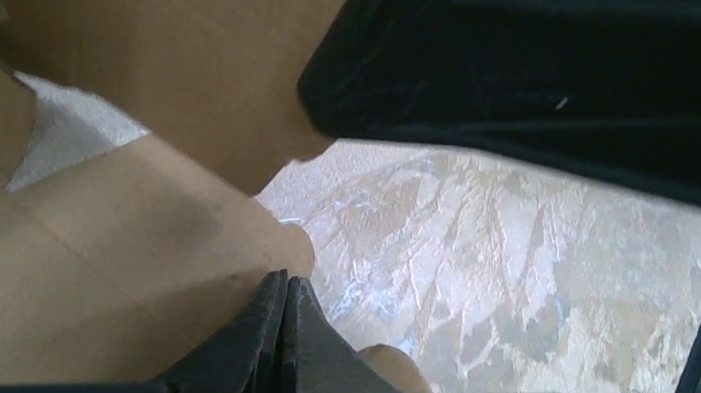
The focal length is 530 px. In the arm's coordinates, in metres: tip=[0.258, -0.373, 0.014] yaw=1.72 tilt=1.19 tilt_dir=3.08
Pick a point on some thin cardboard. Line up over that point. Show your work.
Thin cardboard: pixel (96, 272)
Where the gripper would land: (288, 289)
Gap right in the picture ≈ -0.050 m
Gap up in the picture ≈ 0.001 m
Picture right, in the arm's axes = (cos(yaw), sin(yaw)) = (cos(1.72), sin(1.72)) = (-0.149, 0.989)
Picture up, in the arm's axes = (-sin(yaw), cos(yaw)) = (-0.989, -0.149)
Move = gap right × picture right + gap up × picture up = -0.050 × (-0.149, 0.989) + 0.001 × (-0.989, -0.149) = (0.006, -0.050) m
Goal = tip + move = (0.258, -0.373) + (0.006, -0.050) = (0.264, -0.423) m
Length of the move = √(0.006² + (-0.050)²) = 0.050 m
Lined up to begin with (within 0.02 m)? 0.050 ≥ 0.02, so no
